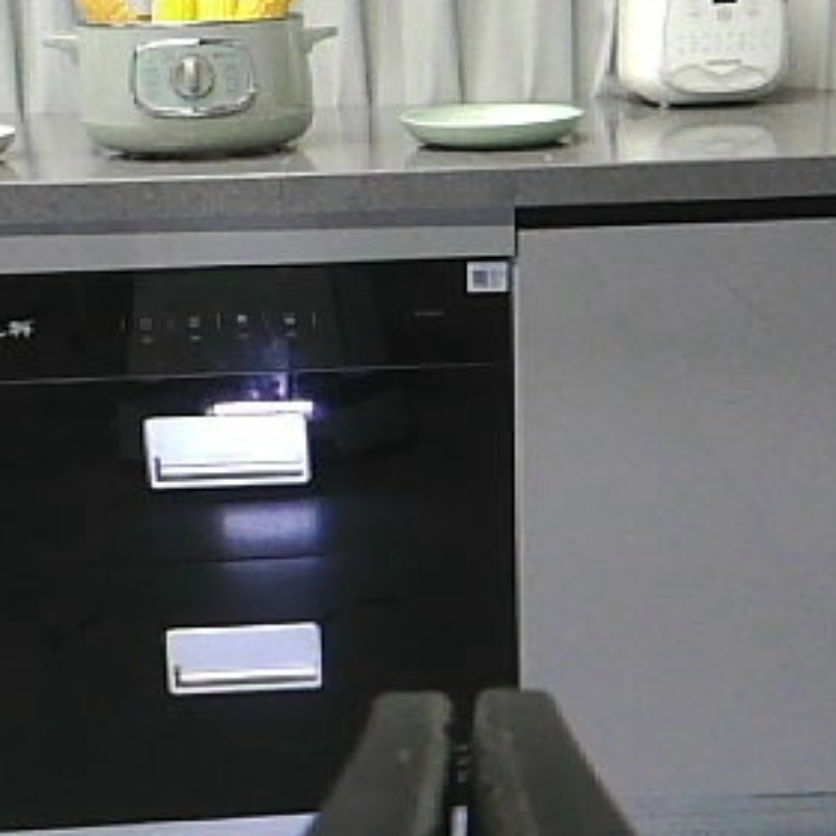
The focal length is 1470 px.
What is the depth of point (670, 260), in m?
1.446
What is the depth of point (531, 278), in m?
1.446
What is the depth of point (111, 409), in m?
1.474
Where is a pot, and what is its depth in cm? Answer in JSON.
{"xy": [174, 90], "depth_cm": 144.8}
